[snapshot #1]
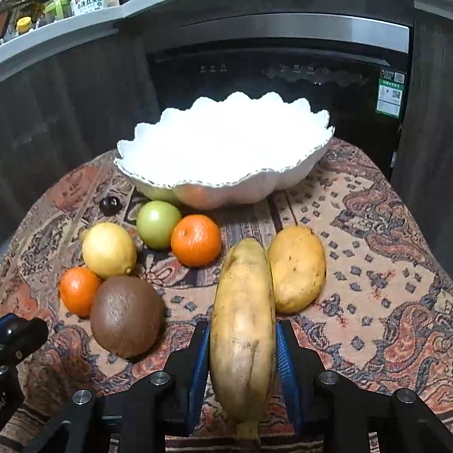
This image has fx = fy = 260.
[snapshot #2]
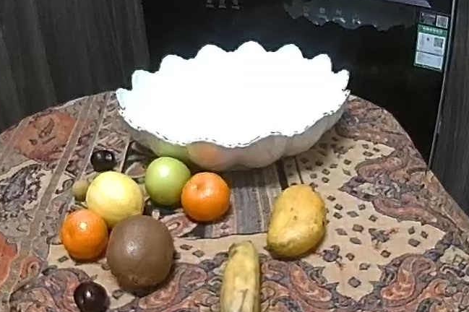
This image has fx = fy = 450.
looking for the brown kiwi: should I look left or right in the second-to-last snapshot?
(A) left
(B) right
(A)

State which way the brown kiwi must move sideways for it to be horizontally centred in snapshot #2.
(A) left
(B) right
(B)

